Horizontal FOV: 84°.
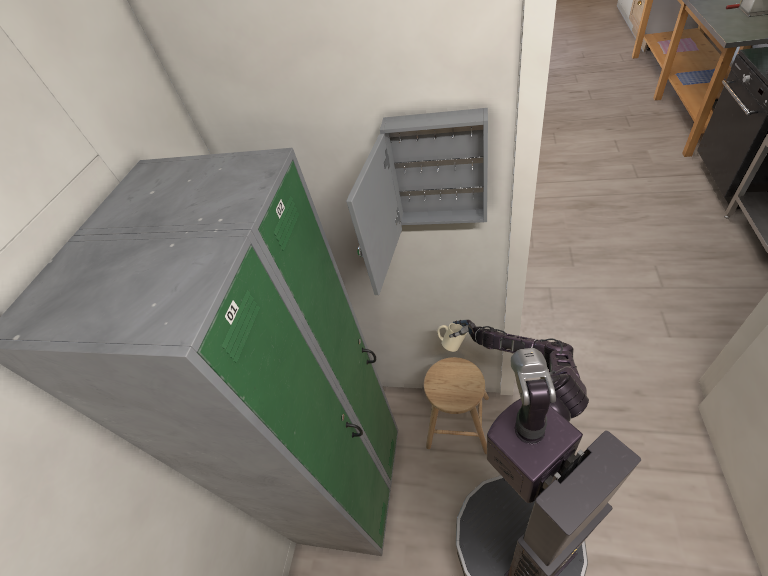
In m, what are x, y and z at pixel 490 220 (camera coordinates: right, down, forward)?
(0.373, -0.237, 1.489)

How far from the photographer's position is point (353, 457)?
1535mm

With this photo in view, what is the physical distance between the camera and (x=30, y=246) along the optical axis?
87.5 centimetres

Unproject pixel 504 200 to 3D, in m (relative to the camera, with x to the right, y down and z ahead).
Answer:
(0.402, -0.292, 1.415)

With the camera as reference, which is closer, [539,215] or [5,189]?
[5,189]

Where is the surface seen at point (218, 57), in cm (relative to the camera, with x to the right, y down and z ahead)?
(-46.4, -64.6, 119.0)

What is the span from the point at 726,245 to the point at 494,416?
6.559 ft

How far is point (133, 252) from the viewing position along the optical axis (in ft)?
2.885

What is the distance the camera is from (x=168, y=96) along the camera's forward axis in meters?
1.257

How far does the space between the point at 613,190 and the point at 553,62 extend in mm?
2436

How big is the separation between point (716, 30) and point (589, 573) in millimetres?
3516

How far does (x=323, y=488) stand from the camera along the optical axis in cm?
124.8

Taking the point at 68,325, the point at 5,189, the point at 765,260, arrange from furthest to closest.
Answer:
the point at 765,260 > the point at 5,189 > the point at 68,325

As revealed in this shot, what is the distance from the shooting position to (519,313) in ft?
6.037

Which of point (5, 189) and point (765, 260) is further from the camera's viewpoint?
point (765, 260)

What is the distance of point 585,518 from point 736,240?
113.79 inches

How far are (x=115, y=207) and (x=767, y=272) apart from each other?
3436 mm

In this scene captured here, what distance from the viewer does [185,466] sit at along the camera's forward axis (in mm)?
1225

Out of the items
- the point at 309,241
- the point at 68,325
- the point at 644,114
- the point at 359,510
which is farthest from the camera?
the point at 644,114

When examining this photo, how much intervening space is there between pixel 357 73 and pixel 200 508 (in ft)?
4.719

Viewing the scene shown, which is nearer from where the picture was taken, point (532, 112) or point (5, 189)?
point (5, 189)

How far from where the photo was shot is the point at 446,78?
1.141 m

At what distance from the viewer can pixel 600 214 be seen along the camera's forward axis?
3216 mm
